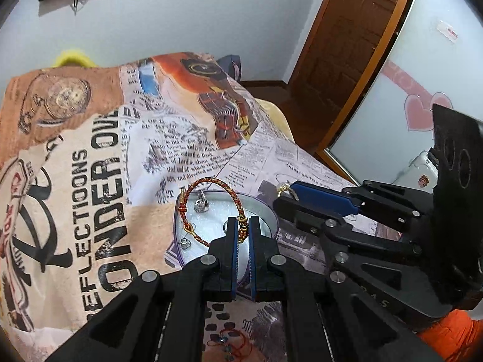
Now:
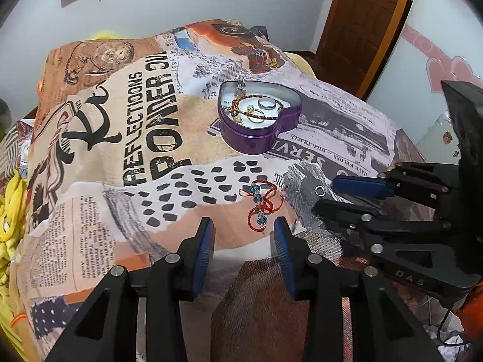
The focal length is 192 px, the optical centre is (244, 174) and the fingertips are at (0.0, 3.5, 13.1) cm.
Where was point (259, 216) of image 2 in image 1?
out of view
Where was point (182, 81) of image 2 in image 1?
[132, 174]
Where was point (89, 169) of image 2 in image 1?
[51, 307]
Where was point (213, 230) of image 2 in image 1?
out of view
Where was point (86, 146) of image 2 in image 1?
[39, 267]
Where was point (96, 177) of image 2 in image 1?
[62, 321]
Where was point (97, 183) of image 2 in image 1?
[66, 330]
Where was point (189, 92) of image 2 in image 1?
[139, 199]
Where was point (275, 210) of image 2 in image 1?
[244, 356]
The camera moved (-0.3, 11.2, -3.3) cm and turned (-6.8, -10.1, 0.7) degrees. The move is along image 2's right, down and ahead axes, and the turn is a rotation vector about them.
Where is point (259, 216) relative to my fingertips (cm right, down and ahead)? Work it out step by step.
In image 1: out of view, so can't triangulate
Depth ≈ 15.1 cm
Right of the camera = (x - centre x) · depth / focal length = (259 - 244) · 15.1 / 192 = 1.2 cm
Down from the camera = (y - centre y) · depth / focal length = (216 - 174) · 15.1 / 192 = 3.3 cm
Offset = (right, down, depth) - fingertips = (1.2, 3.3, 15.1) - (0.0, 3.5, 13.1) = (1.2, -0.2, 2.0) cm
If I closed now, would that point be between the fingertips? no
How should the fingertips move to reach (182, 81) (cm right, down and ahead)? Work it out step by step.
In image 1: (132, 174)
Lens distortion: too large to triangulate
Depth ≈ 24.3 cm
Right of the camera ≈ -9.0 cm
Down from the camera ≈ -13.5 cm
Offset = (right, down, depth) - fingertips = (-9.0, -13.5, 24.3) - (0.0, 3.5, 13.1) = (-9.0, -17.0, 11.2) cm
If I closed now, would that point be between the fingertips? no
